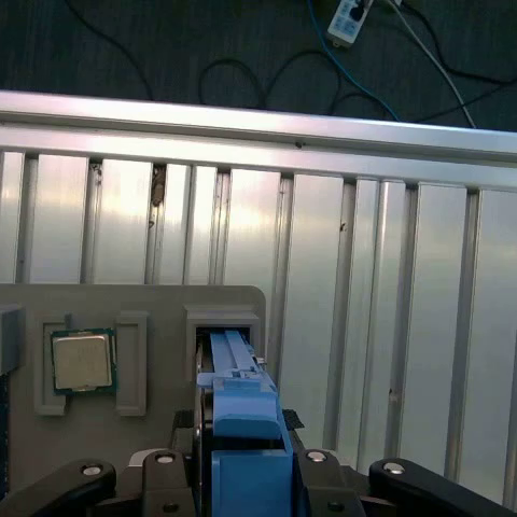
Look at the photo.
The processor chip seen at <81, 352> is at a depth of 24.4 centimeters.
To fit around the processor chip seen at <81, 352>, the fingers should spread 3.4 centimeters.
